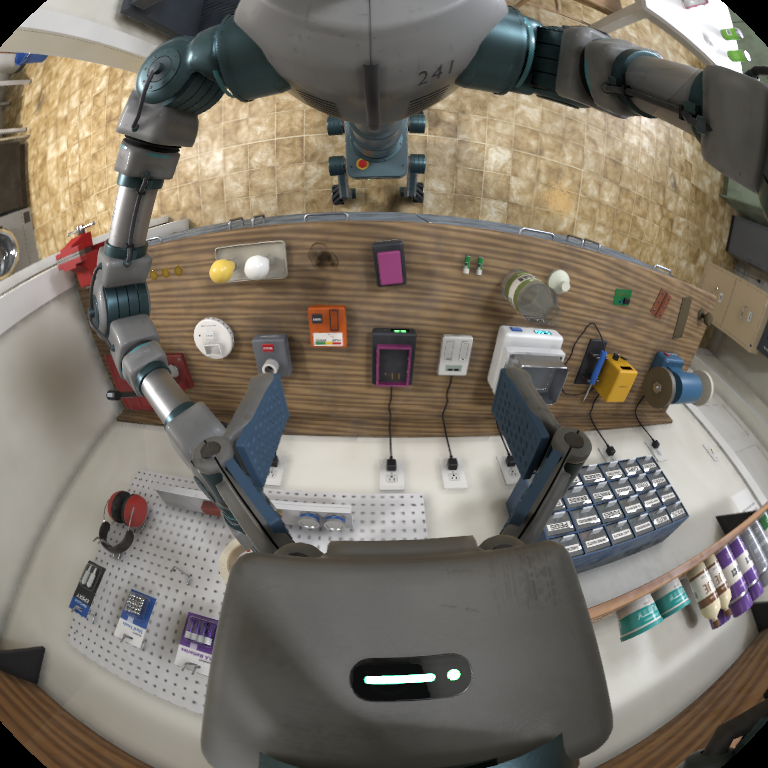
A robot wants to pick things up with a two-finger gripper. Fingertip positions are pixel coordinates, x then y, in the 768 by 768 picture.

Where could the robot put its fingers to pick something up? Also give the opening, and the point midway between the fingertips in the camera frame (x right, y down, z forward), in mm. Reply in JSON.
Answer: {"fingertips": [[249, 253], [267, 279]], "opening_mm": 77, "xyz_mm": [-292, -274, 641]}

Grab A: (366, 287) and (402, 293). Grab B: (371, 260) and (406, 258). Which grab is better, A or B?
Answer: B

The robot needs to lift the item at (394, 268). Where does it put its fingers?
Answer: [[370, 264], [407, 261]]

